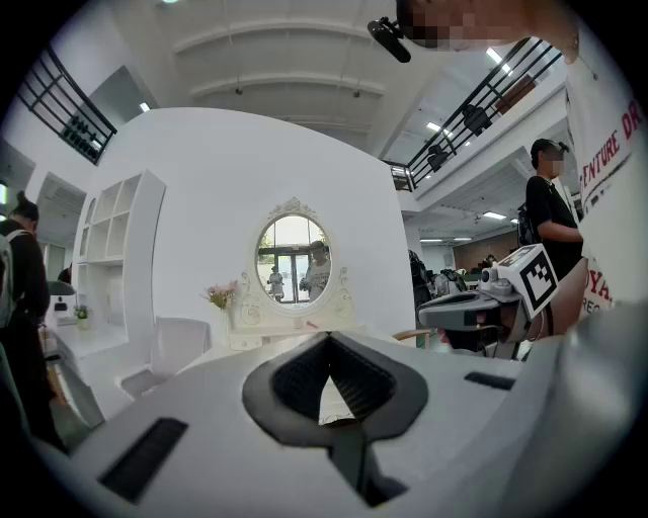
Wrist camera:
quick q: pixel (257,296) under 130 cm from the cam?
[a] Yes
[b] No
[a]
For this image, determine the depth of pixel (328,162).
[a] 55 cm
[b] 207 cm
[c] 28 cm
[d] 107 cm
[d]
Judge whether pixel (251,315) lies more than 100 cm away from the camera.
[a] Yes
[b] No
[b]
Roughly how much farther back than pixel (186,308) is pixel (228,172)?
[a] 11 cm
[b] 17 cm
[b]
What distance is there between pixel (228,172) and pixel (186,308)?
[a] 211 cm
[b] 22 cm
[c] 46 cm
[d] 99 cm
[d]
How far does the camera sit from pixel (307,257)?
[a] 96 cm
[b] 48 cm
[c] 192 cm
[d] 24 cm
[a]
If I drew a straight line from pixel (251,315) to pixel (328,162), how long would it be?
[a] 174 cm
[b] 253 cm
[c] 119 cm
[c]
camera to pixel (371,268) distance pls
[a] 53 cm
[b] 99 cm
[b]
